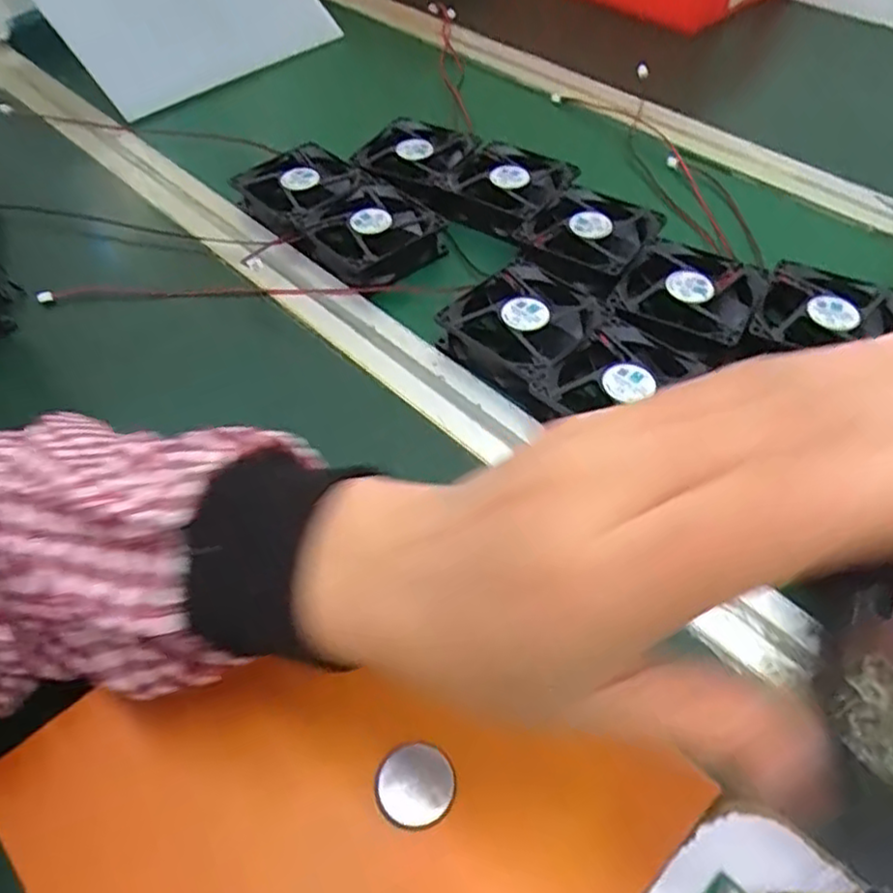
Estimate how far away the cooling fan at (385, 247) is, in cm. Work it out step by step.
Edge pixels: (296, 243), (444, 223)
Real span ~ 10.6 cm
Span in pixels = sqrt((444 - 296)**2 + (243 - 223)**2) = 149 px
Focal length ~ 710 px
Distance from the camera = focal length * real span / span in pixels = 710 * 10.6 / 149 = 50.5 cm
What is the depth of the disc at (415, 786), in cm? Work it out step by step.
Edge pixels: (415, 742), (414, 831)
Real span ~ 3.3 cm
Span in pixels = sqrt((415 - 414)**2 + (831 - 742)**2) = 89 px
Distance from the camera = focal length * real span / span in pixels = 710 * 3.3 / 89 = 26.3 cm
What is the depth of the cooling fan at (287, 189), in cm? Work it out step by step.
Edge pixels: (248, 214), (349, 164)
Real span ~ 8.7 cm
Span in pixels = sqrt((349 - 248)**2 + (214 - 164)**2) = 113 px
Distance from the camera = focal length * real span / span in pixels = 710 * 8.7 / 113 = 54.7 cm
